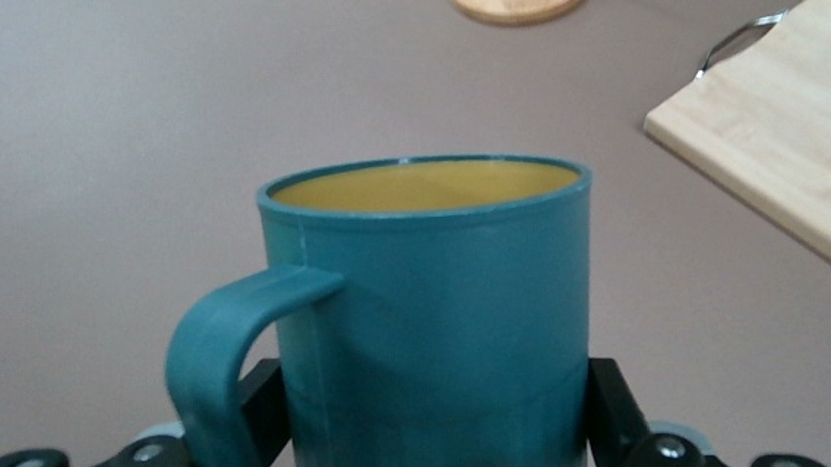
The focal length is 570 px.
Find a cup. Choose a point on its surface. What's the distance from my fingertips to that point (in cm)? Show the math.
Where the fingertips would meet: at (437, 396), depth ≈ 16.4 cm
Cup: at (425, 284), depth ≈ 10.3 cm
Ahead = object depth - fingertip depth = 10.3 - 16.4 = -6.1 cm
Right of the fingertips ≈ 0.2 cm
Down from the fingertips ≈ -4.4 cm
Straight-line distance = √(ahead² + right² + down²) = √((-6.1)² + 0.2² + (-4.4)²) = 7.5 cm
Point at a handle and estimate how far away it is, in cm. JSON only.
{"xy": [215, 333], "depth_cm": 9.0}
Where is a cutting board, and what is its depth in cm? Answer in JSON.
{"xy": [771, 120], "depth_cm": 38.1}
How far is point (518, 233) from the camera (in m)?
0.106
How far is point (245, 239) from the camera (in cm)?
38.3
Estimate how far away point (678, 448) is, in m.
0.108
